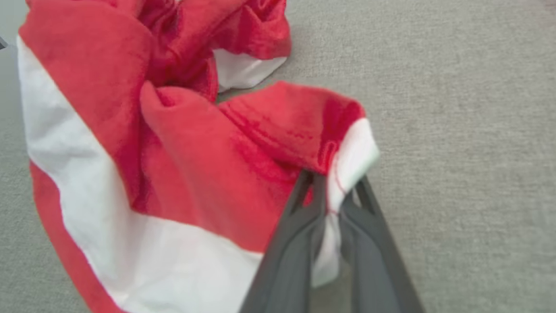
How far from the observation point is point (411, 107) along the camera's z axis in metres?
0.167

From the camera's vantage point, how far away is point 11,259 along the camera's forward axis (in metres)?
0.206

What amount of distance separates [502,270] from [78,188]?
0.517 ft

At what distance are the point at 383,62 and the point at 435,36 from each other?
0.135 ft

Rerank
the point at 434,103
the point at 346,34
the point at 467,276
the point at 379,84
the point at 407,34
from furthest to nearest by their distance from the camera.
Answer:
the point at 346,34
the point at 407,34
the point at 379,84
the point at 434,103
the point at 467,276

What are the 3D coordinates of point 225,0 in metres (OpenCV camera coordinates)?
(-0.032, -0.094, 0.204)

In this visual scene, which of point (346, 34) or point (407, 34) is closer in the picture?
point (407, 34)

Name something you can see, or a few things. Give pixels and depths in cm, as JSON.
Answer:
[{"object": "red shorts", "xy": [108, 130], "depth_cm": 12.9}]

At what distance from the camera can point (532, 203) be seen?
4.56 inches

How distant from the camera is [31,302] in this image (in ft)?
0.597

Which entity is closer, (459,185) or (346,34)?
(459,185)

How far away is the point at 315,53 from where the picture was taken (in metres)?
0.228

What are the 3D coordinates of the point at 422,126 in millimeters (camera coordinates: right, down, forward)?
(73, -15, 157)

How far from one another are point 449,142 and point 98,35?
0.154 m

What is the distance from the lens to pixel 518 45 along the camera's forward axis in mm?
169

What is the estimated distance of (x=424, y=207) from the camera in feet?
0.434

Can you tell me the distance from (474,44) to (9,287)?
11.56 inches

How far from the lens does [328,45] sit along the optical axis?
0.230 m
